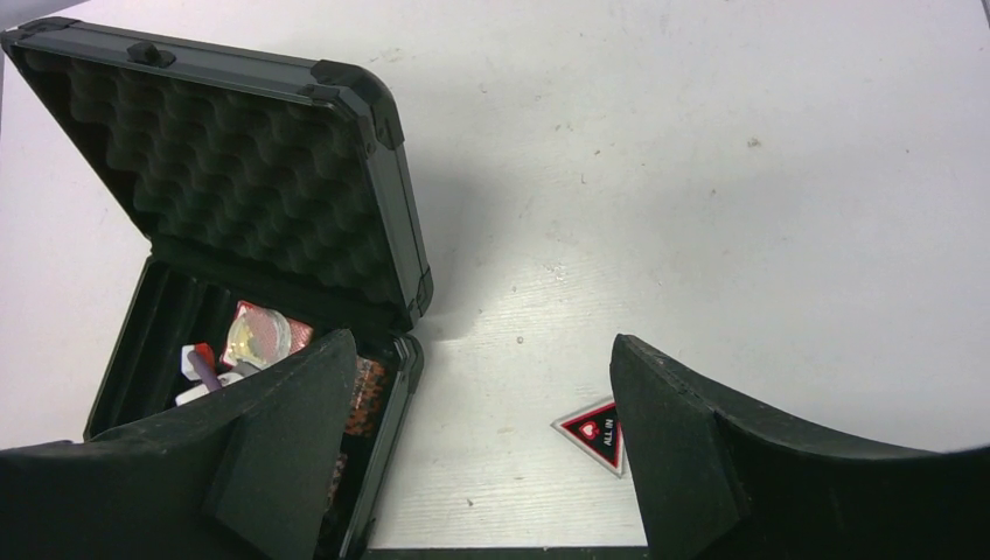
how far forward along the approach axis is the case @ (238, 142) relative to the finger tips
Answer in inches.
9.1 inches
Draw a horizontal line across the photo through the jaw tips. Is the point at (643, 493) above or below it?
below
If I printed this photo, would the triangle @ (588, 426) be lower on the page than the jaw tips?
yes
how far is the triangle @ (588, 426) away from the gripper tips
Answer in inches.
12.2 inches
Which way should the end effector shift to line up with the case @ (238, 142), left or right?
left
